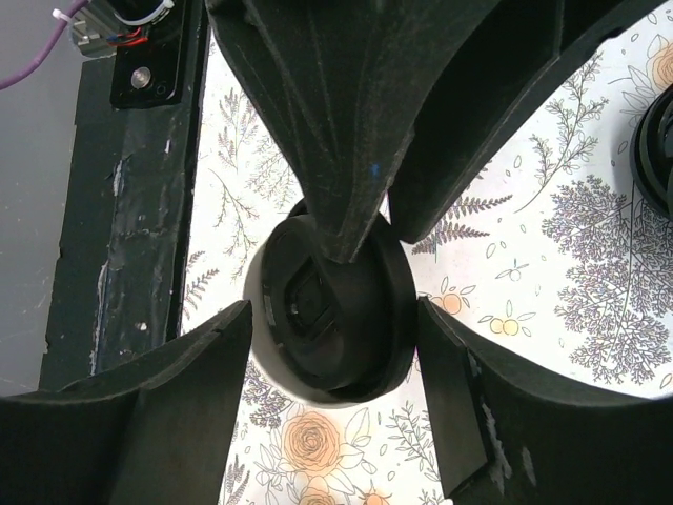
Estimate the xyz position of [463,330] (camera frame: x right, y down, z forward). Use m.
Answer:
(0.035, 0.020, 0.114)

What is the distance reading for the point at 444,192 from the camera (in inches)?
4.65

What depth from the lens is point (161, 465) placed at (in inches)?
2.96

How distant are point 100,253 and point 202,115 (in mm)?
143

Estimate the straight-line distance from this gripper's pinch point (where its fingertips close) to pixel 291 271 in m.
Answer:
0.02

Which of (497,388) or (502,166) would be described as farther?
(502,166)

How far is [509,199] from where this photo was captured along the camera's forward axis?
0.26m

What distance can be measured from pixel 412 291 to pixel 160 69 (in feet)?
1.07

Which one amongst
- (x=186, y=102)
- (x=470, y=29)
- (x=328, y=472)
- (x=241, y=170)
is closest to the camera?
(x=470, y=29)

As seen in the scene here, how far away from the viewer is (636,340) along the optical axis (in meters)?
0.23

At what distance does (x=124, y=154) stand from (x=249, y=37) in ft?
0.97

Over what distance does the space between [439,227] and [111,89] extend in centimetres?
31.4

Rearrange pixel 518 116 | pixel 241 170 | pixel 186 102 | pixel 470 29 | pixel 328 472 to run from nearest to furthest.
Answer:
pixel 470 29 < pixel 518 116 < pixel 328 472 < pixel 241 170 < pixel 186 102

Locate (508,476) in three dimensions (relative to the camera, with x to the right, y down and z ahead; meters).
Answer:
(0.030, 0.038, 0.070)

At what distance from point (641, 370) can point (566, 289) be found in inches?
2.24

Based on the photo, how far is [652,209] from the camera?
237 mm

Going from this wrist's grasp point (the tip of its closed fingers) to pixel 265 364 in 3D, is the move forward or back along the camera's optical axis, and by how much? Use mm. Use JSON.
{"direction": "forward", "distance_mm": 30}

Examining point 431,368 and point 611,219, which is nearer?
point 431,368

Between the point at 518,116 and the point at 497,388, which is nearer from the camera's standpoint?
the point at 497,388

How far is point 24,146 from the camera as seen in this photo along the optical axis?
15.42 inches

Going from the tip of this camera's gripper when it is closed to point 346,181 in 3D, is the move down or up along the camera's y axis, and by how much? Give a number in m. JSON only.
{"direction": "up", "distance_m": 0.038}

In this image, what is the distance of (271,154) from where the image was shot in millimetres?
312

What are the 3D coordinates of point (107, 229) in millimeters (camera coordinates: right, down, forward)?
(-193, -23, 345)

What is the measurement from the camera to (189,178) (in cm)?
33.3

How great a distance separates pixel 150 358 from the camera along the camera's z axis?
9.3 cm

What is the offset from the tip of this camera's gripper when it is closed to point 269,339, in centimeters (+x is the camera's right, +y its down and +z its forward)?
(-2.7, 1.6, 2.9)

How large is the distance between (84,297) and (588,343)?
370 mm
